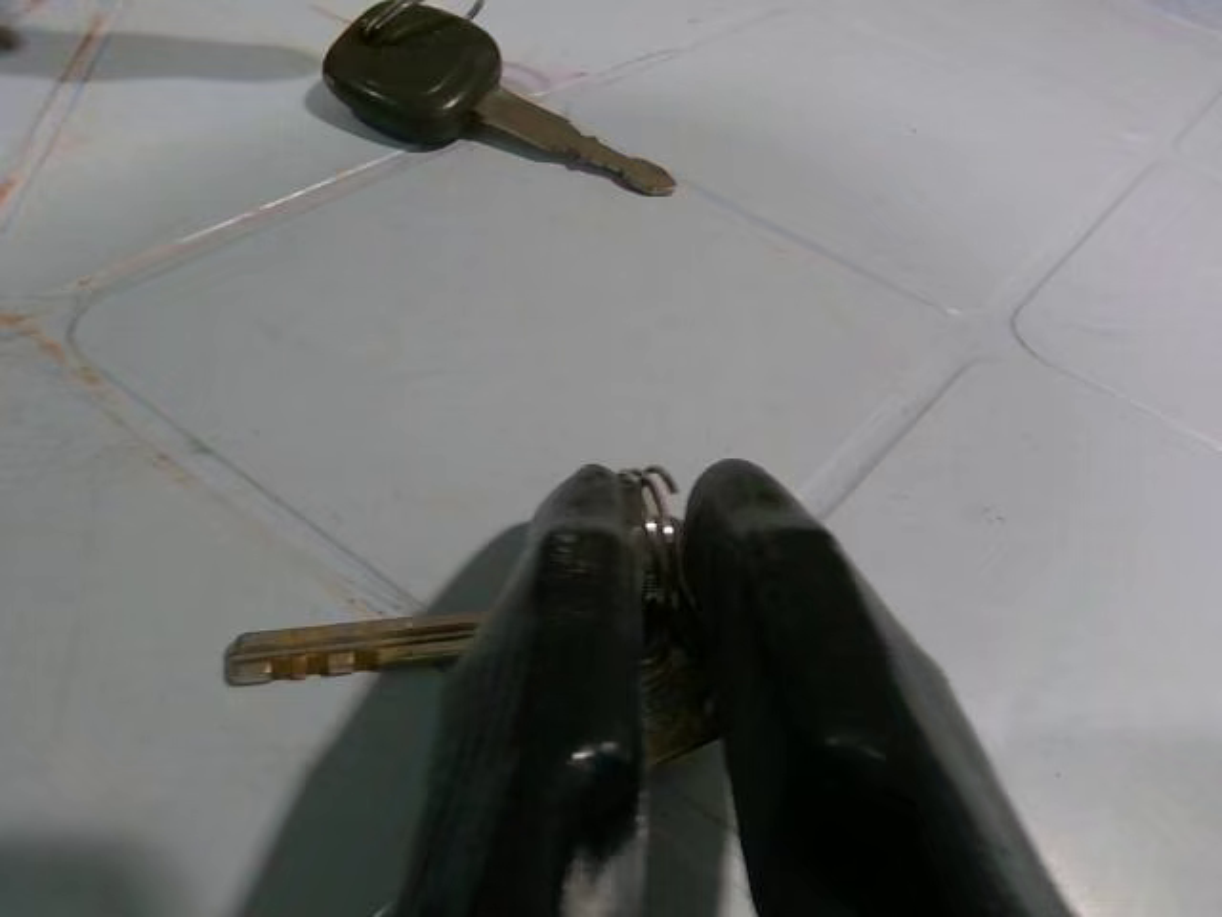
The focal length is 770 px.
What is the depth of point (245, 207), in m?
0.151
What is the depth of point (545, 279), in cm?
14.8
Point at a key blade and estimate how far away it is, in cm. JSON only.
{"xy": [503, 109], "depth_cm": 17.7}
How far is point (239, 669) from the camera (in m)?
0.093
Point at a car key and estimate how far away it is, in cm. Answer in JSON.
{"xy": [422, 77], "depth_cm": 16.9}
